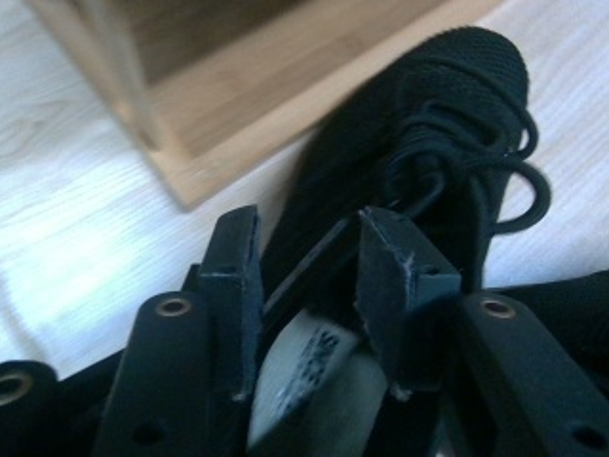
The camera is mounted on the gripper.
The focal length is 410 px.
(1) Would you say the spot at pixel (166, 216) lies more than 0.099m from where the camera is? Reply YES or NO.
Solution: YES
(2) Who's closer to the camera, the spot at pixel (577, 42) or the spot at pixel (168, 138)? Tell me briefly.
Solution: The spot at pixel (168, 138) is the nearer one.
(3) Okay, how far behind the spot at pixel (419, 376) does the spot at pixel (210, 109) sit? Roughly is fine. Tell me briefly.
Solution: 0.16m, approximately.
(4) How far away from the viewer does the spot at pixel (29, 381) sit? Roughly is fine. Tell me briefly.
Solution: 0.06m from the camera.
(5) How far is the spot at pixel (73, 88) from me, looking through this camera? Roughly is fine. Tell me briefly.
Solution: The camera is 0.24m from the spot at pixel (73, 88).
